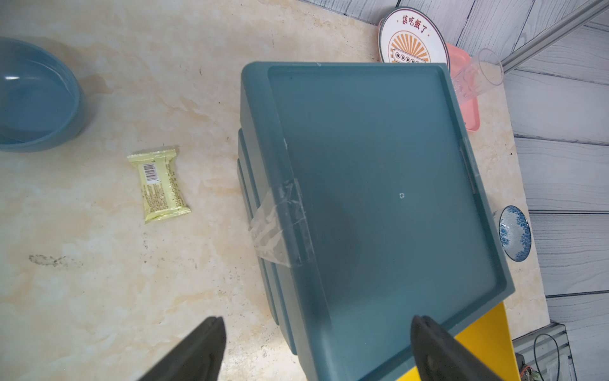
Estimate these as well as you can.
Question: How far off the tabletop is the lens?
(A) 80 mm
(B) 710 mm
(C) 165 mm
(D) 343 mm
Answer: (D)

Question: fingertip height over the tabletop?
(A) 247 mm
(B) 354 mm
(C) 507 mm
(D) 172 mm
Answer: (A)

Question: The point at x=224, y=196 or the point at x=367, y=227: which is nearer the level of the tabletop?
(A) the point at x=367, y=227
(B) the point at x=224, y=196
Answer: (B)

